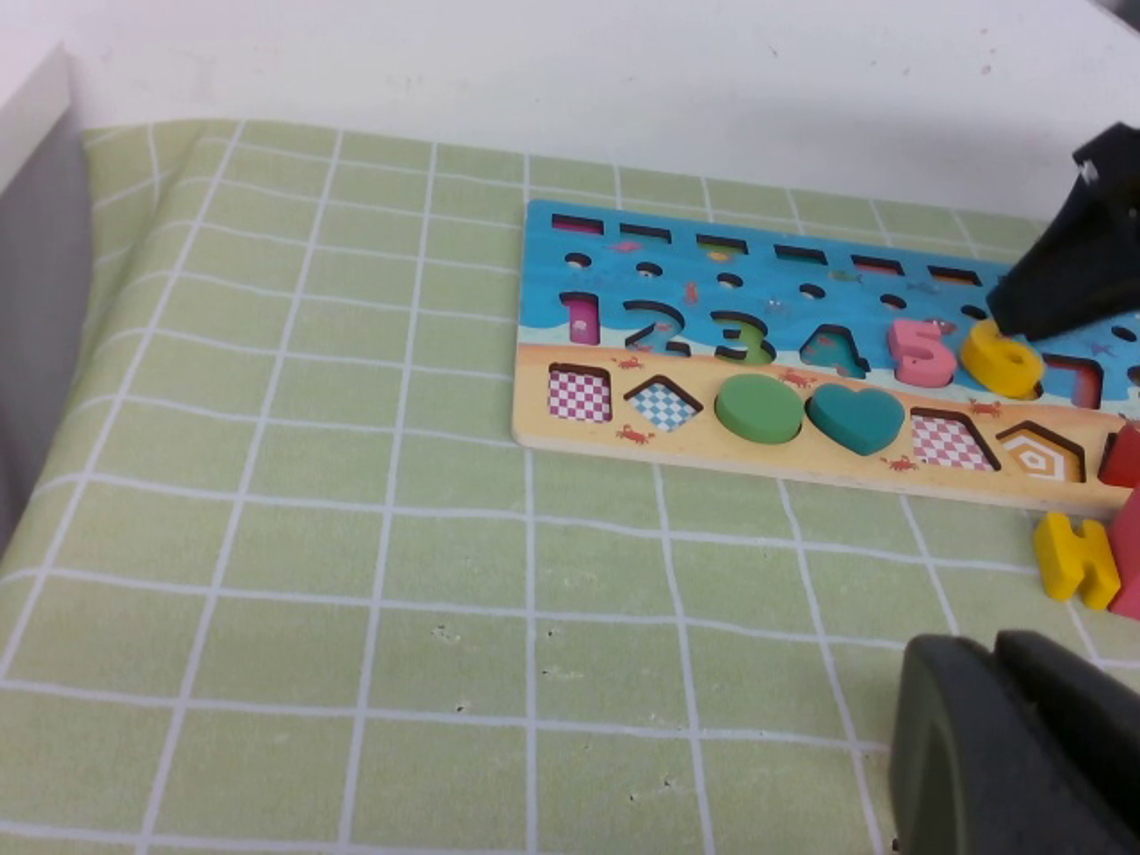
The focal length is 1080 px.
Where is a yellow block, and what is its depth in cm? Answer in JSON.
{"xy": [1078, 561], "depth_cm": 36.7}
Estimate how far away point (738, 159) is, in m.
0.586
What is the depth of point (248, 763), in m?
0.266
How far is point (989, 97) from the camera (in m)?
0.582
